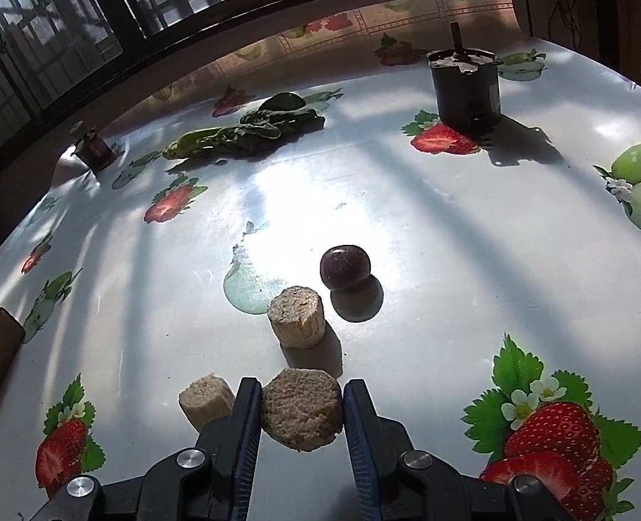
<question>Based on this photo, what's the distance between the pale round chunk near [301, 415] and the dark plum near [346, 266]? No need to be exact.</question>
<answer>0.09 m.</answer>
<question>Please tell me the depth of the dark plum near [346, 266] as seen from the camera. No need to be exact.</question>
<answer>0.18 m.</answer>
<question>What's the camera depth reading for the dark cup near [465, 85]? No need to be exact.</question>
<answer>0.25 m.</answer>
<question>How far away from the viewer does pixel [410, 226] sit? No need to be exact.</question>
<answer>0.22 m.</answer>
<question>Need depth of pixel [403, 415] from the camera. No need to be exact.</question>
<answer>0.14 m.</answer>
<question>farther from camera: the pale round chunk near [301, 415] or pixel [17, 509]?</question>
<answer>Pixel [17, 509].</answer>
